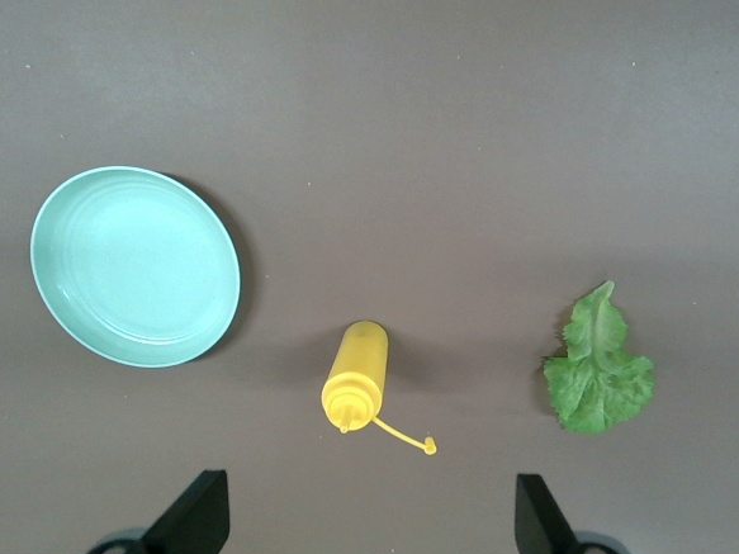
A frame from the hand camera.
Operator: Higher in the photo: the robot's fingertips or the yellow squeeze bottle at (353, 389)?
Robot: the yellow squeeze bottle at (353, 389)
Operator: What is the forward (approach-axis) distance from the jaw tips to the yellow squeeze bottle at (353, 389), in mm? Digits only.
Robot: 208
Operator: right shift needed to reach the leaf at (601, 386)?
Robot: yes
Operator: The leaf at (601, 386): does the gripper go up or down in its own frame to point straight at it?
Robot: down
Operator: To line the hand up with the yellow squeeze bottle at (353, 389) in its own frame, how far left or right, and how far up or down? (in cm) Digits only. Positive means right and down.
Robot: (-3.0, 2.8)
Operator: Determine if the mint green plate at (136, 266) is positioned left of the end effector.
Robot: yes
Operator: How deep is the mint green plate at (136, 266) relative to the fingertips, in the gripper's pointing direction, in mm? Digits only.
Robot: 335
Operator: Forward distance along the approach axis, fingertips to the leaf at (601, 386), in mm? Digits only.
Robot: 354
